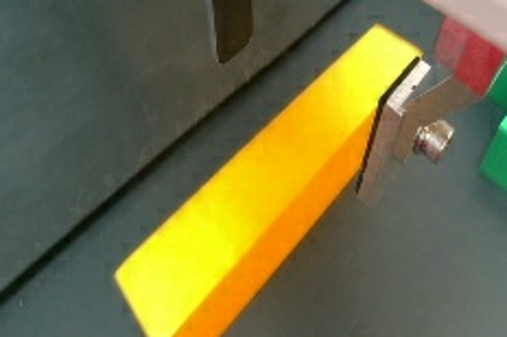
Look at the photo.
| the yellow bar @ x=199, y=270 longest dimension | 20 centimeters. |
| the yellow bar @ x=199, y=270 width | 5 centimeters. |
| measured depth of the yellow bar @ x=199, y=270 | 15 centimeters. |
